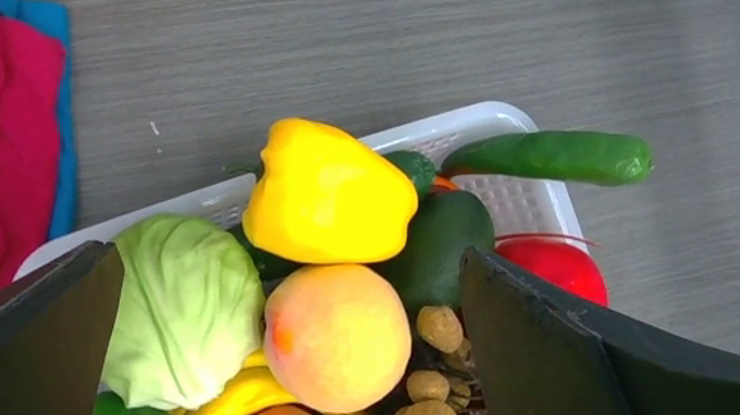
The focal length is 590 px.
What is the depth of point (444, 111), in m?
0.495
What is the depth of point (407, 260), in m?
0.338
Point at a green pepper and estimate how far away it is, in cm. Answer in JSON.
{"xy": [586, 157], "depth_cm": 34.2}
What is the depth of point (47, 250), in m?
0.321
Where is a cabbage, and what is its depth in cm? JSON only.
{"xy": [190, 296], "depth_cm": 27.5}
